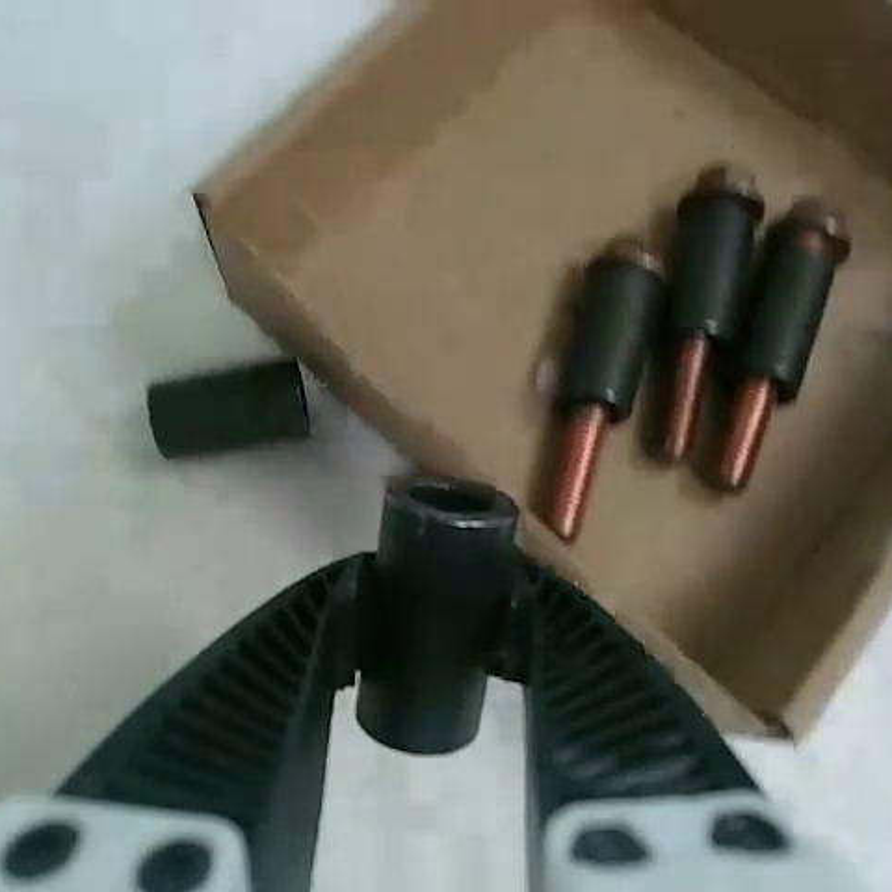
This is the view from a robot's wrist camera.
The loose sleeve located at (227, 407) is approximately two centimetres in width.
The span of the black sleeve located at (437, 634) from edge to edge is two centimetres.
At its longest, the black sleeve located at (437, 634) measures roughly four centimetres.
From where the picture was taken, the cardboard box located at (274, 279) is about seventeen centimetres away.
